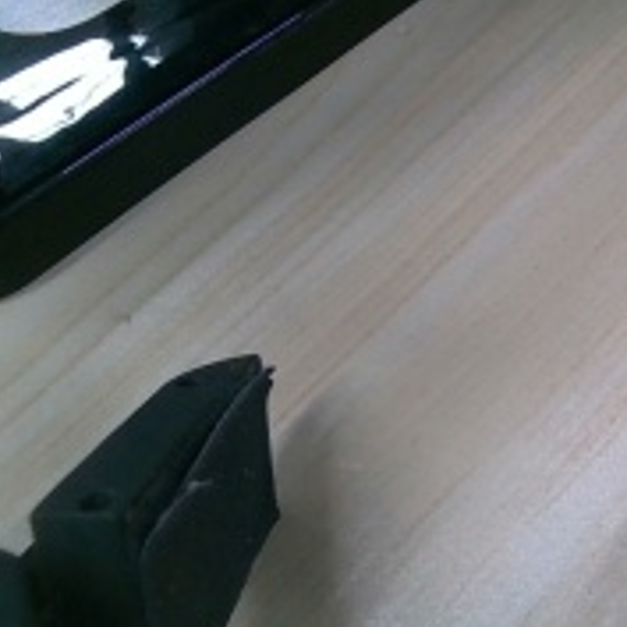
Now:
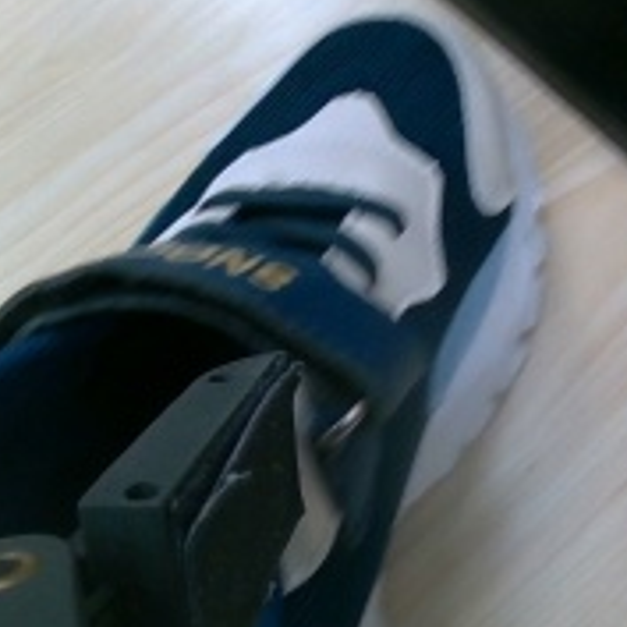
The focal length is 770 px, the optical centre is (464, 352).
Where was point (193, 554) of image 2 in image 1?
on the gripper
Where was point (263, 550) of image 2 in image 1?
on the gripper
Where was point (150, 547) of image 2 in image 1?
on the gripper
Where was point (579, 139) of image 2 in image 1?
out of view
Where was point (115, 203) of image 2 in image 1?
out of view
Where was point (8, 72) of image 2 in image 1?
out of view
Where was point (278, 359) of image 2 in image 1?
on the gripper
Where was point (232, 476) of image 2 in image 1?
on the gripper
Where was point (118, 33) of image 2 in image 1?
out of view
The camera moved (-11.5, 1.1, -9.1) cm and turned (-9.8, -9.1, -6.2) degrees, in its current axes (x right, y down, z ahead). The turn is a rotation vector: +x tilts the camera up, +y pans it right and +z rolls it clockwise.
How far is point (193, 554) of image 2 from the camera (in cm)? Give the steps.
Match in image 1: it moves with the camera, so can't triangulate
Depth by eye ≈ 6.7 cm
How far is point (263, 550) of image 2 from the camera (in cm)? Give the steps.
Match in image 1: it moves with the camera, so can't triangulate
Depth by eye ≈ 8.4 cm
